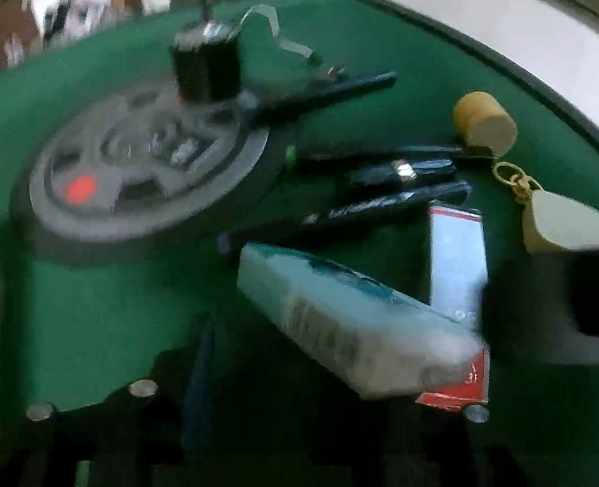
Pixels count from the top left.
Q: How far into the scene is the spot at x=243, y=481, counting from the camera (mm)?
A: 107 mm
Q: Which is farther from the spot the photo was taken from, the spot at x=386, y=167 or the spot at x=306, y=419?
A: the spot at x=386, y=167
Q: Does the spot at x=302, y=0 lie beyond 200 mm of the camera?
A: yes
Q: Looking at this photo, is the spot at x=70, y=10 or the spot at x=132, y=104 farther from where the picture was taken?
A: the spot at x=70, y=10
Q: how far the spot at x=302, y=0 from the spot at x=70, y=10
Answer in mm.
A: 1361 mm
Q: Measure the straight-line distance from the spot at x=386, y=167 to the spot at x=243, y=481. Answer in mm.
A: 164 mm
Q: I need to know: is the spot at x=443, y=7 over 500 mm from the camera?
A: yes
